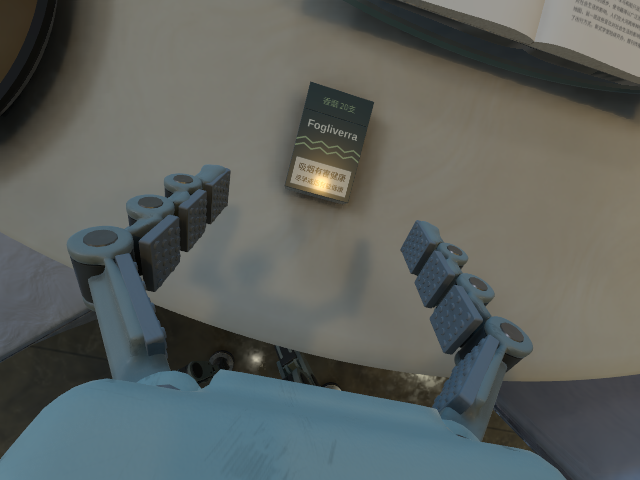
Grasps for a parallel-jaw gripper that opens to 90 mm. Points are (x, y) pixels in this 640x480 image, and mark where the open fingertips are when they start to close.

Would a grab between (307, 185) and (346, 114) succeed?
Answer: No

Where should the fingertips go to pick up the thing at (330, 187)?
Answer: [[284, 136], [367, 161]]

